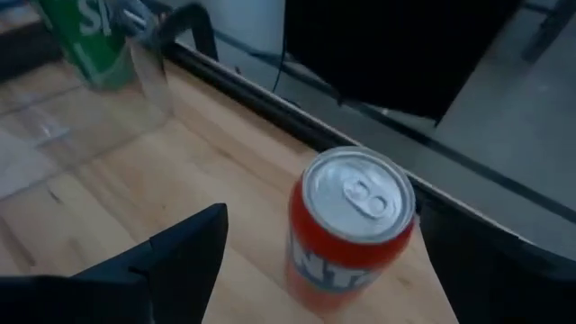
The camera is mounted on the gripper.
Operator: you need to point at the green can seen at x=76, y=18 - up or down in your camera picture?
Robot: up
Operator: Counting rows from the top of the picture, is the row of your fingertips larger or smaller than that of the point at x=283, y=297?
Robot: smaller
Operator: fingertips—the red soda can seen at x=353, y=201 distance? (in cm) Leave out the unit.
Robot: 3.5
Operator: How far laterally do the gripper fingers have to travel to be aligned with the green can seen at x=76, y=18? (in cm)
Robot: left: 22.0
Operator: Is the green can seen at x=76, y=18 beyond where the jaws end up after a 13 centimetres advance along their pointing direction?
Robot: yes
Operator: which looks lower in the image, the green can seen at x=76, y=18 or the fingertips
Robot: the fingertips
